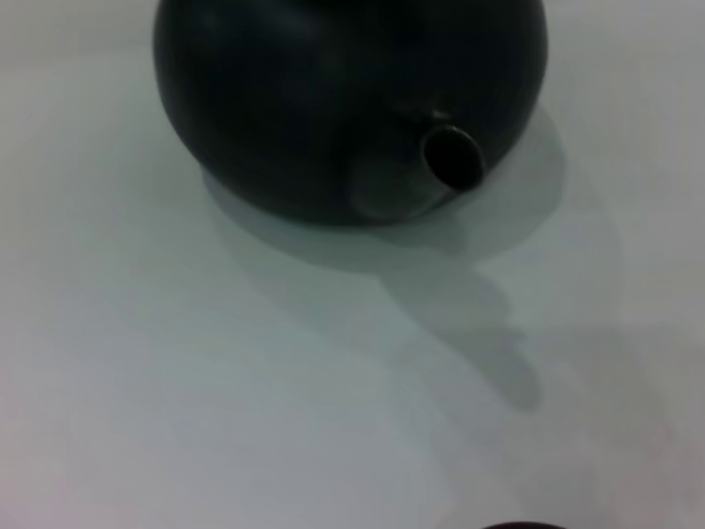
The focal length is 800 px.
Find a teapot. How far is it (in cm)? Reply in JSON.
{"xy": [350, 57], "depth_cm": 22.8}
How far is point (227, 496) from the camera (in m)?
0.225
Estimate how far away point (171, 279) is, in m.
0.275
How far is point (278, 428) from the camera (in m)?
0.239
